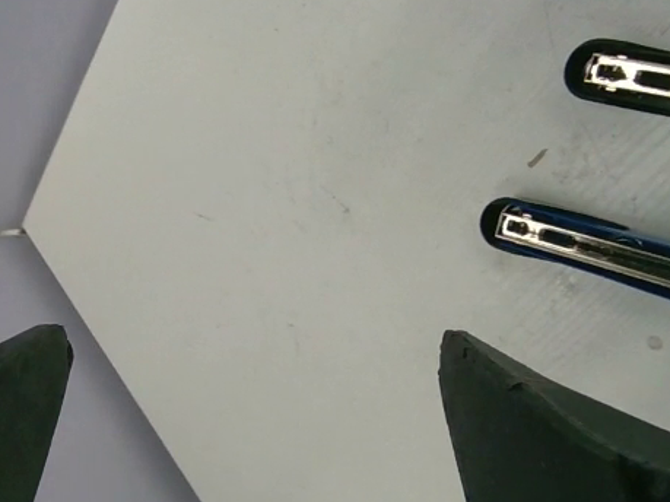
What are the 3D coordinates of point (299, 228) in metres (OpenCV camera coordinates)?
(-0.025, -0.016, 0.444)

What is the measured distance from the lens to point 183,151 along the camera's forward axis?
0.501 meters

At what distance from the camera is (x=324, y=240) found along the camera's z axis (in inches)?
17.06

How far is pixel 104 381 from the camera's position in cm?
58.0

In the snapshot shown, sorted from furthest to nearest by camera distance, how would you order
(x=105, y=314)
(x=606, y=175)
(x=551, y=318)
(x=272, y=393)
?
(x=105, y=314) → (x=272, y=393) → (x=551, y=318) → (x=606, y=175)

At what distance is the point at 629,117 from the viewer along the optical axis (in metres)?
0.324

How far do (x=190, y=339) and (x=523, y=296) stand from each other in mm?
280

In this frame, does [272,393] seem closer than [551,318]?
No

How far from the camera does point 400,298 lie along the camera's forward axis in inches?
15.95

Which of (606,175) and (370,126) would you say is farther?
(370,126)

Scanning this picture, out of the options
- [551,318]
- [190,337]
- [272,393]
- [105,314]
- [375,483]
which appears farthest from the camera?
[105,314]

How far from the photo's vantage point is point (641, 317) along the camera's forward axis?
13.01 inches

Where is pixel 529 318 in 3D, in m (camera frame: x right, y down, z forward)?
(0.107, 0.038, 0.361)

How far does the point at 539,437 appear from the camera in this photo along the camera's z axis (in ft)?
0.311

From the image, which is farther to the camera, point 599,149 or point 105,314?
point 105,314

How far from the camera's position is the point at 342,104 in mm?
414

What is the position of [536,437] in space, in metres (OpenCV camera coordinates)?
(0.030, 0.028, 0.096)

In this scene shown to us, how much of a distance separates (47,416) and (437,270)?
28.9 centimetres

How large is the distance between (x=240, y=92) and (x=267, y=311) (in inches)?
6.39

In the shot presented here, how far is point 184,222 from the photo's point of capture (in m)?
0.508

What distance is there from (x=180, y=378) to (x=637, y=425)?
482 millimetres

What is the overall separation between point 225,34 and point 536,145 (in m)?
0.243

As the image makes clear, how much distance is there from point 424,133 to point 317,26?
10.6 centimetres
